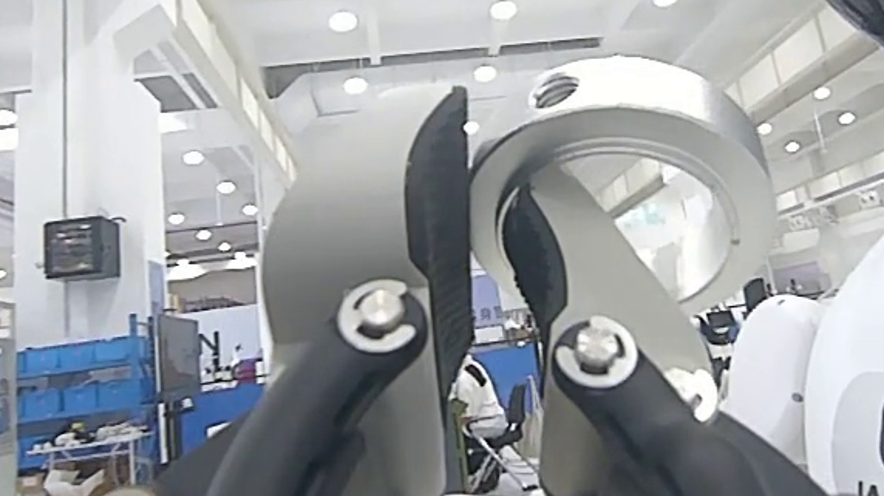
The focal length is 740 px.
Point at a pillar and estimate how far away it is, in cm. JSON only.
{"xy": [90, 125], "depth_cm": 619.8}
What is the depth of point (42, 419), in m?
5.853
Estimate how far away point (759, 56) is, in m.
9.140
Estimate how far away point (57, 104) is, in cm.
598.1
